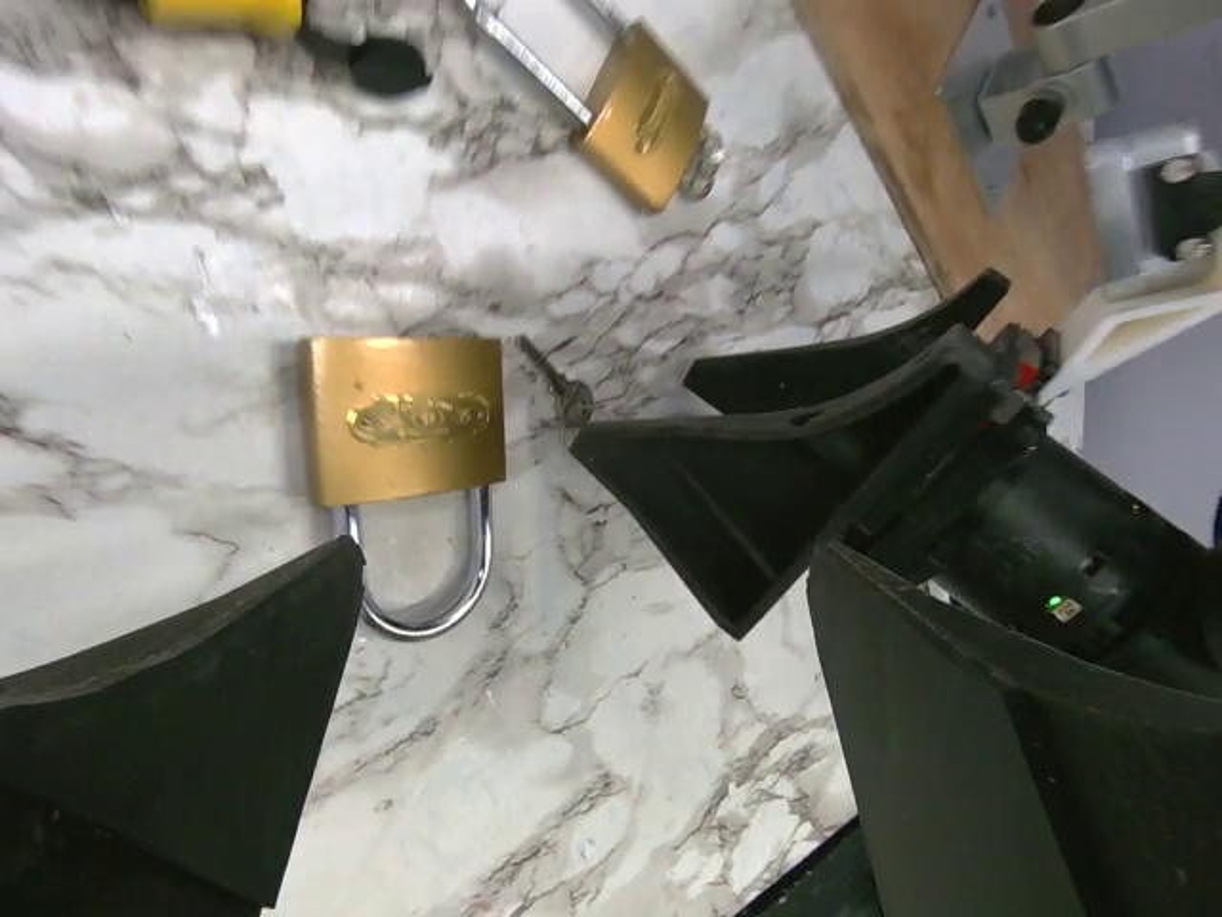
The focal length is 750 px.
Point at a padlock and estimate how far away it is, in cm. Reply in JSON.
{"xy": [405, 419], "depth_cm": 23.1}
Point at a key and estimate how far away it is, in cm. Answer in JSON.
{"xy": [575, 400], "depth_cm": 29.1}
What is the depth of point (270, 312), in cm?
21.9
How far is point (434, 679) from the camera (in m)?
0.26
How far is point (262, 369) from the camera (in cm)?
21.9
